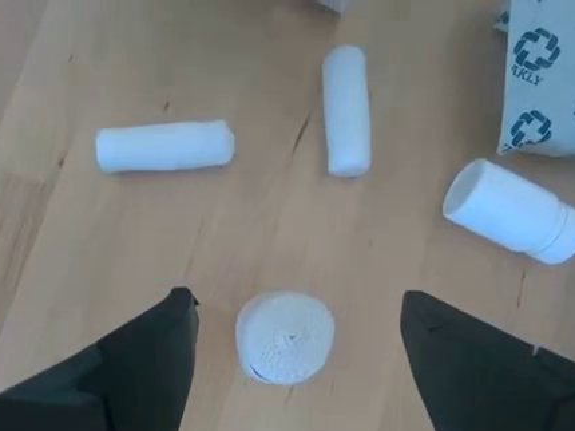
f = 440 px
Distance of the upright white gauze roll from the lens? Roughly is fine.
21 centimeters.
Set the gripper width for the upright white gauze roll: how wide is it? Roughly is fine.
5 centimeters.
